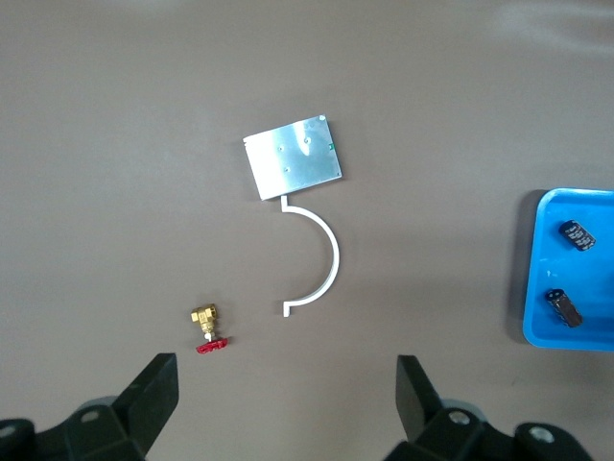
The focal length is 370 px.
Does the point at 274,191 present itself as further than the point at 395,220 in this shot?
No

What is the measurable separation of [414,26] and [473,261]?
39.4 centimetres

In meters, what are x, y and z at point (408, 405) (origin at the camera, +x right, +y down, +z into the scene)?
(0.035, 0.062, 0.133)

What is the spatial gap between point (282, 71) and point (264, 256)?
0.30 metres

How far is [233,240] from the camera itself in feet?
2.04

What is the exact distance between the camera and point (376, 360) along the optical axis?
64.4 centimetres

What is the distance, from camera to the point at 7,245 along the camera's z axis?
619 mm

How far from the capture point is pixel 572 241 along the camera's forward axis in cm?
60.2

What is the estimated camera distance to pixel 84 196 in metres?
0.61

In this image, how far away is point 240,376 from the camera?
0.65m

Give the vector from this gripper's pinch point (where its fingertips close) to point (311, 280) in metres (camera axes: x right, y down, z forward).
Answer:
(0.012, 0.016, 0.464)

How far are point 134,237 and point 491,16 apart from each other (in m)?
0.68

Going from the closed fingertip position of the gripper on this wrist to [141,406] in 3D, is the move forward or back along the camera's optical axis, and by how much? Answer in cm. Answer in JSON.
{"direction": "back", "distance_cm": 4.4}

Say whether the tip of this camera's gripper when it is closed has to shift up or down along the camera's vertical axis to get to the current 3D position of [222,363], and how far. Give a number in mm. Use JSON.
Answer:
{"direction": "down", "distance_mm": 161}

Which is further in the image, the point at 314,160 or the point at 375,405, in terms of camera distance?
the point at 375,405

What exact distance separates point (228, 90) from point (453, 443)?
60.0 cm

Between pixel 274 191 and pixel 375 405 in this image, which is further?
pixel 375 405

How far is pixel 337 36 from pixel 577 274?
56.1cm

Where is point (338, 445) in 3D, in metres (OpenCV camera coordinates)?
(0.050, 0.375, 0.659)

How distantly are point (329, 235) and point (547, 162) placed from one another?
0.38m

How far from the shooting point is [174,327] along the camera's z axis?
63.6 cm

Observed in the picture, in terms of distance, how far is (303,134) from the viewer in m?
0.57

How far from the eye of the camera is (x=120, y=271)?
0.63 metres

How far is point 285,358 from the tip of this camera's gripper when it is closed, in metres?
0.50

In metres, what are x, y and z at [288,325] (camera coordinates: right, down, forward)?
(-0.037, 0.155, 0.636)
